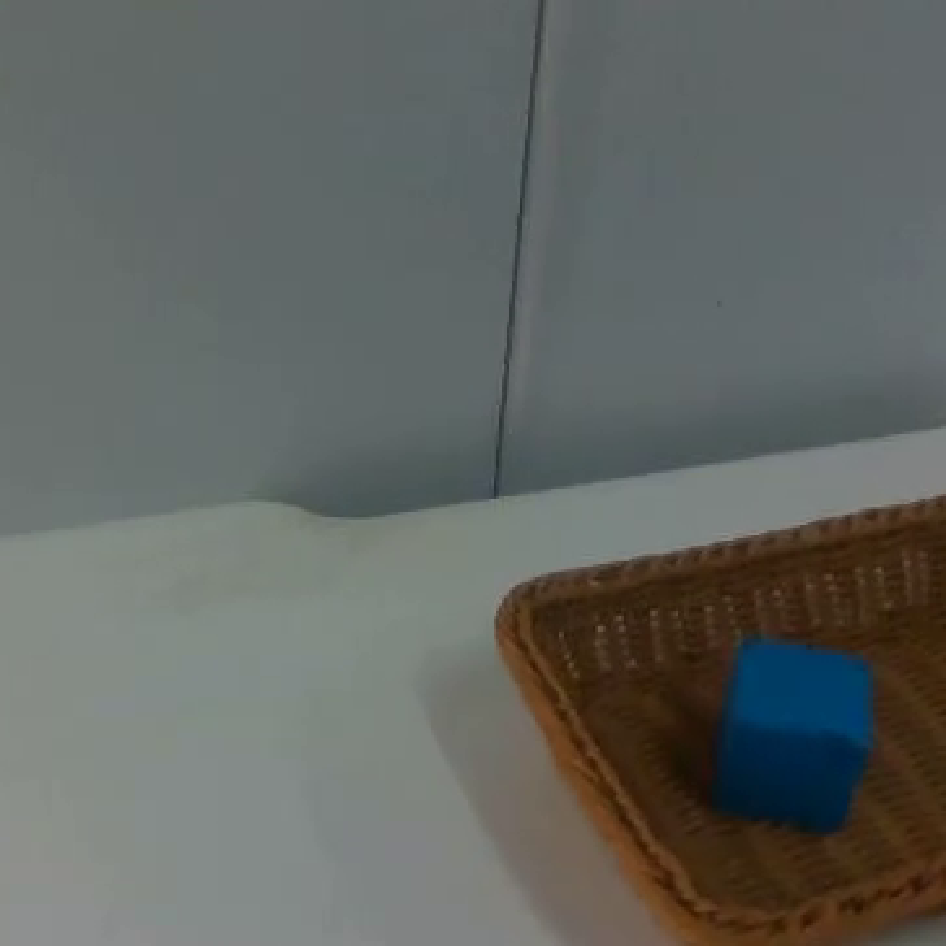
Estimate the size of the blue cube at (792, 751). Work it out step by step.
Physical span ≈ 6.8 cm
Edges: (780, 820), (812, 649)
Span in pixels = √((812 − 780)² + (820 − 649)²) = 174 px
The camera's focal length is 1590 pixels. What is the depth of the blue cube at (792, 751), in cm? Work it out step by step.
Distance = focal length × physical span / span in pixels = 1590 × 6.8 / 174 = 62.1 cm
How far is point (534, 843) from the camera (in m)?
0.65
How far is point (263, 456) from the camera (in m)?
0.82
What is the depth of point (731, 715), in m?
0.61
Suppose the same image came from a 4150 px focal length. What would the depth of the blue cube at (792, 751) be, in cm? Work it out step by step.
Distance = focal length × physical span / span in pixels = 4150 × 6.8 / 174 = 162.2 cm
